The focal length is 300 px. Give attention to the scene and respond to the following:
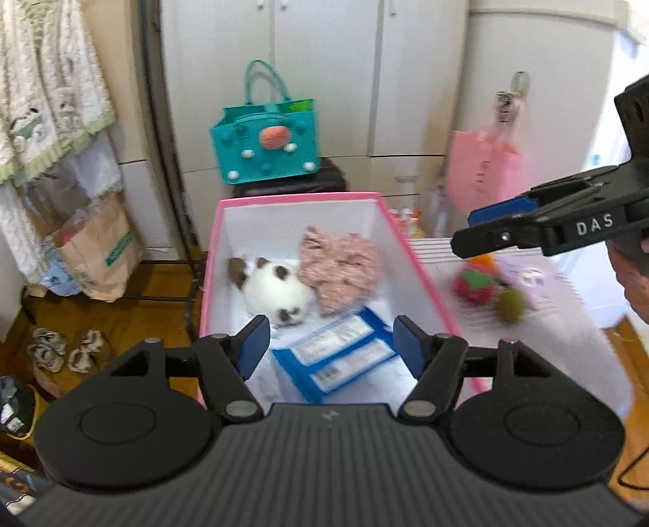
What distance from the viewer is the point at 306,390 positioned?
0.889 ft

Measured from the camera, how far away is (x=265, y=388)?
0.937ft

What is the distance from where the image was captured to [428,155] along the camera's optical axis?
1158 millimetres

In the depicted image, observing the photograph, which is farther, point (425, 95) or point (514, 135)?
point (425, 95)

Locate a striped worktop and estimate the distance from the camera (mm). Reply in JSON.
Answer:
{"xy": [568, 324], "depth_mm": 360}

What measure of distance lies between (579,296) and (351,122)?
889 millimetres

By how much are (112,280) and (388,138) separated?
1.172 meters

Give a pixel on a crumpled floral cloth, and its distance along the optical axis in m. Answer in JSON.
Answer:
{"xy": [340, 267], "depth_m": 0.344}

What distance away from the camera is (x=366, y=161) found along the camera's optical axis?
112.3 centimetres

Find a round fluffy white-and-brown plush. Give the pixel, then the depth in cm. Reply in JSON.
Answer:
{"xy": [280, 292], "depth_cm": 31.2}

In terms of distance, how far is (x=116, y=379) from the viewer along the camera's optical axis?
6.0 centimetres

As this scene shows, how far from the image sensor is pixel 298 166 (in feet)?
2.869

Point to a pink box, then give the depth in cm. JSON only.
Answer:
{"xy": [413, 259], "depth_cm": 30.2}

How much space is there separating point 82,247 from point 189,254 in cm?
41.8

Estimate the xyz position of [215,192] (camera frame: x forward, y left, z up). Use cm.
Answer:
(105.8, 41.7, 21.7)

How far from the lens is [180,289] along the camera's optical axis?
3.928ft

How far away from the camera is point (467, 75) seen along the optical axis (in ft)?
3.083

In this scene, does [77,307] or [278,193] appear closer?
[278,193]

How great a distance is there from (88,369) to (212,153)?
3.145 ft

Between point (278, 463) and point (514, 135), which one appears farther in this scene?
point (514, 135)

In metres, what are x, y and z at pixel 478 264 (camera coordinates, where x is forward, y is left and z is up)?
(0.407, -0.221, -0.021)
